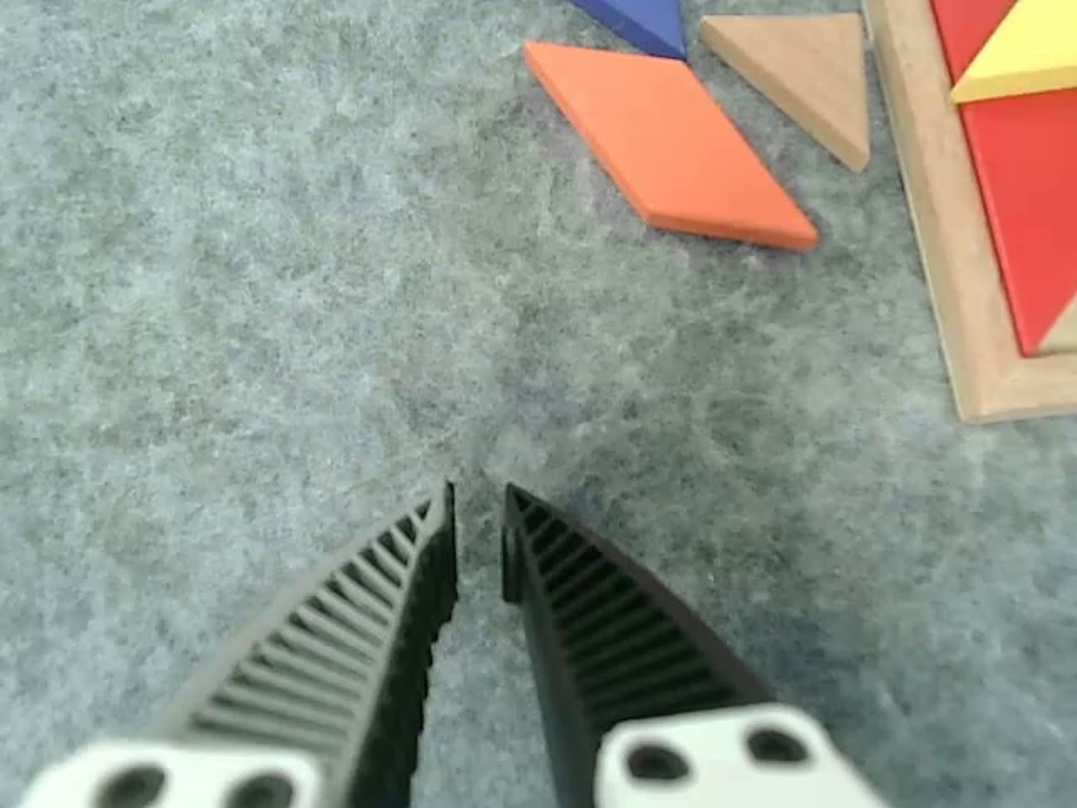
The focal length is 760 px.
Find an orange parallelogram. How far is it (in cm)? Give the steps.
Position in the image: (672, 142)
Edge pixels: (617, 186), (718, 106)
Size in pixels = sqrt((718 - 617)^2 + (186 - 106)^2) = 129 px
Physical size: about 2.6 cm
Depth = focal length * physical size / size in pixels = 760 * 2.6 / 129 = 15.3 cm
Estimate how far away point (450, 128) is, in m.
0.165
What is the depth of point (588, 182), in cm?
16.0
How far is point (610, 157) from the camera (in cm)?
15.5
